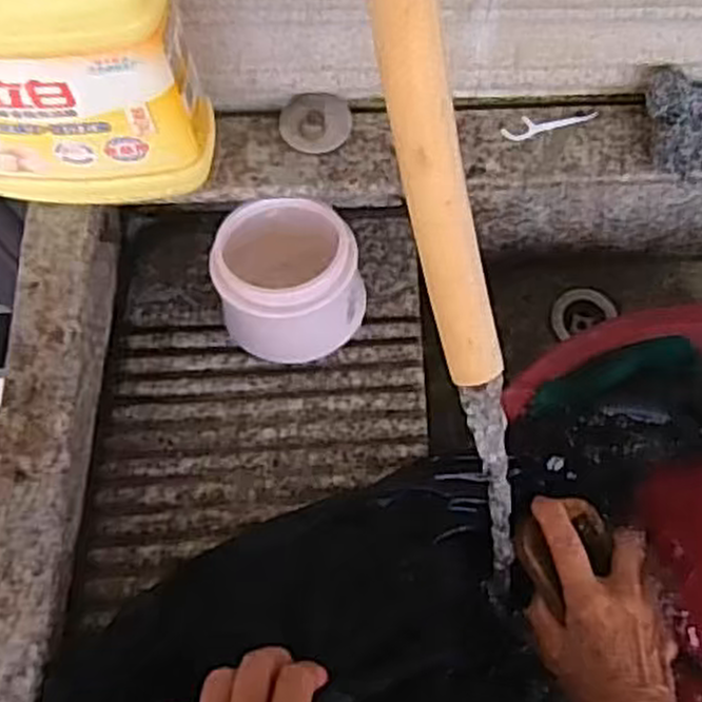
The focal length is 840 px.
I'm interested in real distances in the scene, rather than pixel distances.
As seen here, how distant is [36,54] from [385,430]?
0.30 meters

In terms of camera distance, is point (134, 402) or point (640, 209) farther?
point (640, 209)

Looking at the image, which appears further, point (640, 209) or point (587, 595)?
point (640, 209)

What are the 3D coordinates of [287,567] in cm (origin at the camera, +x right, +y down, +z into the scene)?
(-3.5, 12.9, 51.5)

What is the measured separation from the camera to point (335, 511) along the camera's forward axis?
53.1cm

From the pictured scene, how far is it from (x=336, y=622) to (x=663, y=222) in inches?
16.66

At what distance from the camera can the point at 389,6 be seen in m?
0.26

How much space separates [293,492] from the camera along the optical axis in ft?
1.83

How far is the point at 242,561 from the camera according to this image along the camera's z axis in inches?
20.26

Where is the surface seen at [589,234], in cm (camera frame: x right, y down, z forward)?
(20.9, -10.1, 70.3)

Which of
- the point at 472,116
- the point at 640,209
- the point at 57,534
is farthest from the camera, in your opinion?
the point at 640,209

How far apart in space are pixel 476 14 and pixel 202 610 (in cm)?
37.9

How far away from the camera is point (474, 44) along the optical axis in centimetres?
51.3

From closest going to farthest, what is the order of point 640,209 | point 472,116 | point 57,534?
point 57,534 < point 472,116 < point 640,209

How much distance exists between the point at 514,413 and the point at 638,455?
88 mm

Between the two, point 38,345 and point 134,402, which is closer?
point 38,345

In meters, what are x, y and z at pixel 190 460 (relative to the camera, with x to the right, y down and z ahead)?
(-0.102, 0.071, 0.574)

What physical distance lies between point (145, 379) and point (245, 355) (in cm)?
6.9

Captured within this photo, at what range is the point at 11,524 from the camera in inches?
19.08

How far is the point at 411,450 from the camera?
566 millimetres

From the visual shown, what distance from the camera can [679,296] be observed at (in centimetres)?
72.2

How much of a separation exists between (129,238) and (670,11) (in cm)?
42.2

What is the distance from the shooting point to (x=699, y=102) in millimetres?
514
